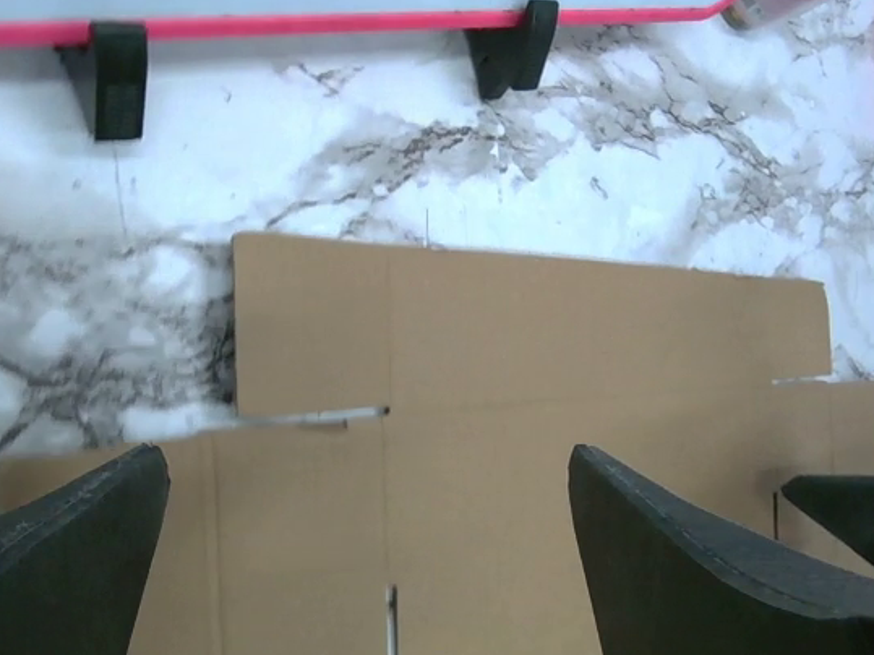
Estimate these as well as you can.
[request] Can you see if the cardboard at (522, 355) is left of the fingertips?
[A] No [B] Yes
[reply] A
[request] Still short of the cardboard at (522, 355) after the jaws advance 25 cm straight ahead?
[A] No [B] Yes
[reply] A
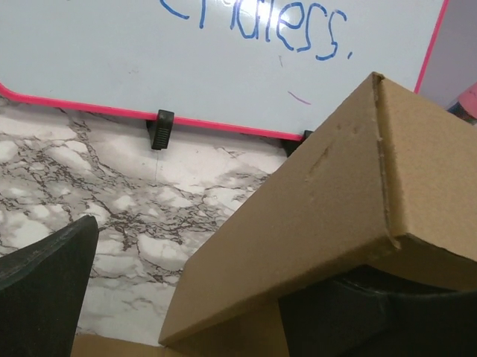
[request] Can you see if the whiteboard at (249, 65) is left of the fingertips?
[A] Yes [B] No
[reply] B
[request] Still short of the whiteboard after the jaws advance 40 cm straight ahead?
[A] No [B] Yes
[reply] A
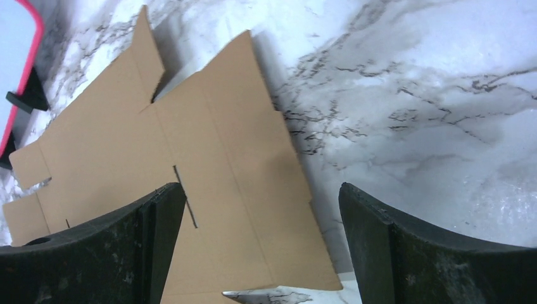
[request] Can you see if the cardboard at (109, 151) is left of the fingertips?
[A] No [B] Yes
[reply] B
[request] Still short of the cardboard at (109, 151) after the jaws advance 20 cm straight ahead?
[A] Yes [B] No
[reply] B
